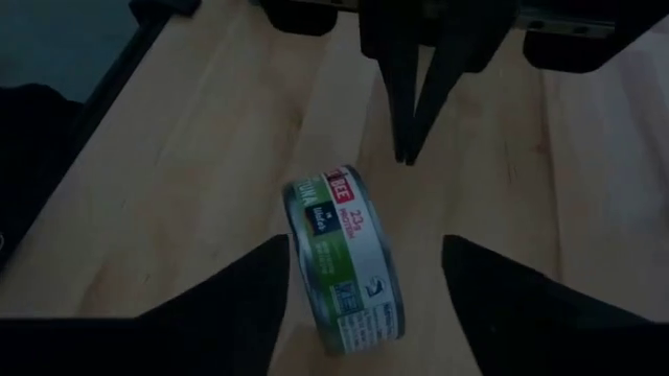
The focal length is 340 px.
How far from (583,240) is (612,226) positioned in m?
0.025

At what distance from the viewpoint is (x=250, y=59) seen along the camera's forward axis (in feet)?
0.949

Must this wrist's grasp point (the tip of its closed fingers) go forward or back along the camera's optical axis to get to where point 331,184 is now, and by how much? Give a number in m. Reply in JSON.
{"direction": "forward", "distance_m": 0.028}

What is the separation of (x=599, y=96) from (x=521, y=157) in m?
0.100

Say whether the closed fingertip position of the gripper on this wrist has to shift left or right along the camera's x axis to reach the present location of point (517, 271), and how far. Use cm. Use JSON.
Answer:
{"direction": "right", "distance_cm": 3.1}

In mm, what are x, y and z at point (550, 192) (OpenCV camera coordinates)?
(149, 2, 233)

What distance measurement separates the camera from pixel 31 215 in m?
0.218

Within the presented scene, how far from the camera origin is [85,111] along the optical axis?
259mm

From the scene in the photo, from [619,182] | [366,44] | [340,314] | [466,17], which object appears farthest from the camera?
[619,182]

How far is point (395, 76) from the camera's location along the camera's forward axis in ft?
0.517

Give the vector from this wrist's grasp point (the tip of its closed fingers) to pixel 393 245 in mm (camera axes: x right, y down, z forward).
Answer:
(26, 17, 105)

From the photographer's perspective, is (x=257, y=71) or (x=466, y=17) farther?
(x=257, y=71)

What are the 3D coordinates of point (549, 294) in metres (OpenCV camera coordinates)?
(0.042, 0.020, 0.066)

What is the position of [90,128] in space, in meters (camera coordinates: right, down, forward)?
(-0.185, -0.046, 0.252)

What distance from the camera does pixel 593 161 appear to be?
245mm

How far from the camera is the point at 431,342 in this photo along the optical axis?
0.188 m

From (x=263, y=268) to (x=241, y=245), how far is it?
0.142 m

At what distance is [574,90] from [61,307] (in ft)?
1.300

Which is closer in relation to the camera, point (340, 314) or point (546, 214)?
point (340, 314)

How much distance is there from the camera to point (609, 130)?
0.848 ft

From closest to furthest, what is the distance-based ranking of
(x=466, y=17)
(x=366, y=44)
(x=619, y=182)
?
1. (x=466, y=17)
2. (x=366, y=44)
3. (x=619, y=182)

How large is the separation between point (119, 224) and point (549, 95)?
335 mm

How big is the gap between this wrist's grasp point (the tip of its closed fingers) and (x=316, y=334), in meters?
0.104

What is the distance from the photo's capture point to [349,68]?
0.938ft

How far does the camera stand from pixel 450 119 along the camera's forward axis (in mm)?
261

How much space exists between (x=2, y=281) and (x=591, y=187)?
0.384 metres

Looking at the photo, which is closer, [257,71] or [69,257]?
[69,257]
